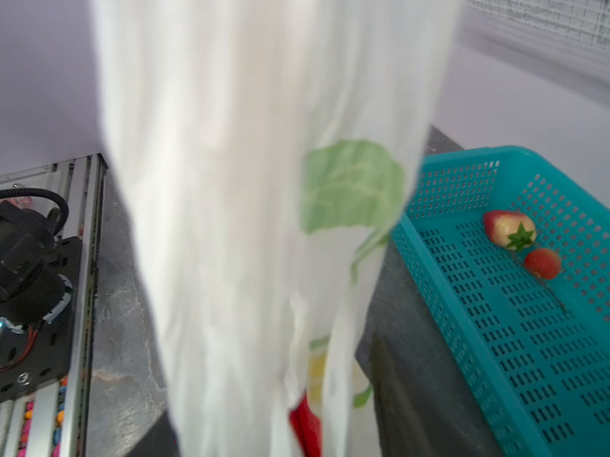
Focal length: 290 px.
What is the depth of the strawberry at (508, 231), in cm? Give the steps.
True size ≈ 5.2 cm
Edge pixels: (508, 249), (510, 211)
Size in the image = sqrt((510 - 508)^2 + (249 - 211)^2) = 38 px
Depth = focal length * true size / size in the image = 290 * 5.2 / 38 = 39.7 cm
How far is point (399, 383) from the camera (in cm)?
6.9
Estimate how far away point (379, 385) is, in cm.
7.1
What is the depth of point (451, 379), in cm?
32.7
